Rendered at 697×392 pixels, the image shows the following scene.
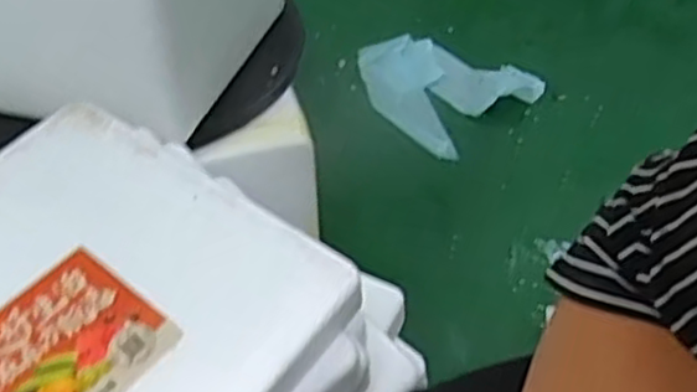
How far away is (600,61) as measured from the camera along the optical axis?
135.0 cm

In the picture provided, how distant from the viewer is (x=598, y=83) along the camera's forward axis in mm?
1358

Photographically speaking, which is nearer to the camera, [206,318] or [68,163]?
[206,318]

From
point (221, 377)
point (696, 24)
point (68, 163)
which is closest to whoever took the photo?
point (221, 377)

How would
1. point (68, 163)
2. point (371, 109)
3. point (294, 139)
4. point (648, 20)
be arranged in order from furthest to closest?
point (648, 20)
point (371, 109)
point (294, 139)
point (68, 163)

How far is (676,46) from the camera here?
52.88 inches

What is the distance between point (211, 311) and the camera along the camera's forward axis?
51.6 centimetres

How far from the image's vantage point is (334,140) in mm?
1165

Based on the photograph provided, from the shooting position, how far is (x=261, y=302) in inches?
20.42

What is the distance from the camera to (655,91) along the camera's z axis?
1.35 m

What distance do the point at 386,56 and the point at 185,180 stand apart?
0.78 meters

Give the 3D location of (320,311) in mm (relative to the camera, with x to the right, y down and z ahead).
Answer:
(-14, 66, 512)

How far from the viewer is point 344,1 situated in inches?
56.25

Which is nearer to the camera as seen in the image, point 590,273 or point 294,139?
point 590,273

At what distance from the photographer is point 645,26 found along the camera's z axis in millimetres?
1504

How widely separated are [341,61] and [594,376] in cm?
104.8

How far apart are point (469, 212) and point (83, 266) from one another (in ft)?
2.09

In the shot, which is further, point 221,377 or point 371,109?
point 371,109

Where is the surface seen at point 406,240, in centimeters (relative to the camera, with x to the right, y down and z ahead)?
(7.4, 5.2, 104.6)

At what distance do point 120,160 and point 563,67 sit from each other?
0.94m

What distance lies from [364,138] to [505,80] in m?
0.25

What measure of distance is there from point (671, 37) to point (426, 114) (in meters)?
0.47

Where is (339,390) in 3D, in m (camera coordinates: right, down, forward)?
(-0.003, 0.115, 0.530)
